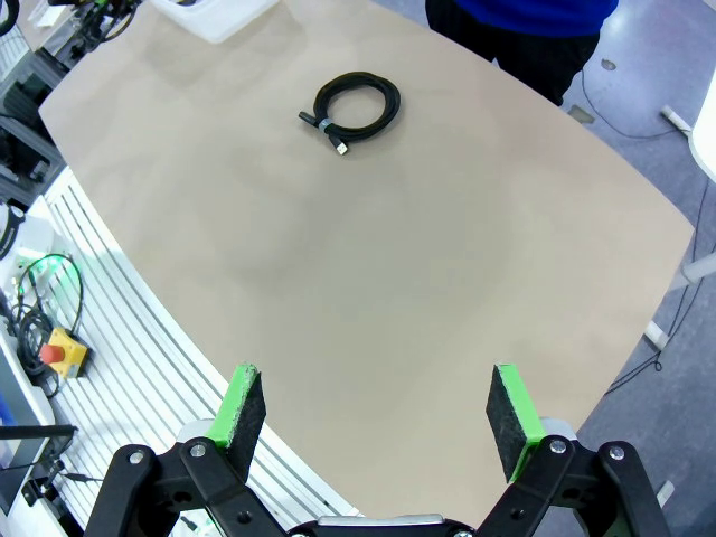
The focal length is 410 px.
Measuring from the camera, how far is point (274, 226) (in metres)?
0.533

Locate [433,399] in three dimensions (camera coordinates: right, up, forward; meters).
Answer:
(0.086, -0.145, 0.456)

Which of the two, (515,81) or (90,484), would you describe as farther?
(90,484)

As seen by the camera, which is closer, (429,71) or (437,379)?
(437,379)

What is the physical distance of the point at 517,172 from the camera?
510mm

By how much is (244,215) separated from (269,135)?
0.424 ft

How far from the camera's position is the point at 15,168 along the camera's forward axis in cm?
156.1

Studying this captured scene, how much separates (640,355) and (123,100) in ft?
5.566

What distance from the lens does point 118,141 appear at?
0.617 meters

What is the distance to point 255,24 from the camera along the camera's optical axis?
643 millimetres

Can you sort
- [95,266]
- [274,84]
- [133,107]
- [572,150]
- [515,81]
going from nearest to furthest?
[572,150], [515,81], [274,84], [133,107], [95,266]

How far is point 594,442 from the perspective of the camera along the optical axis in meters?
1.172

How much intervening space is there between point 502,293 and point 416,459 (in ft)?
0.731

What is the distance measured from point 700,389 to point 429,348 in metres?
1.454

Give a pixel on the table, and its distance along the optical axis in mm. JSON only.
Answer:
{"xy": [448, 257], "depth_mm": 494}

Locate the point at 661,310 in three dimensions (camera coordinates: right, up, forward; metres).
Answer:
(1.133, -0.130, 1.233)

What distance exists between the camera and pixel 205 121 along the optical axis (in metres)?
0.596

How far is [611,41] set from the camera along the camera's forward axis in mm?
1533
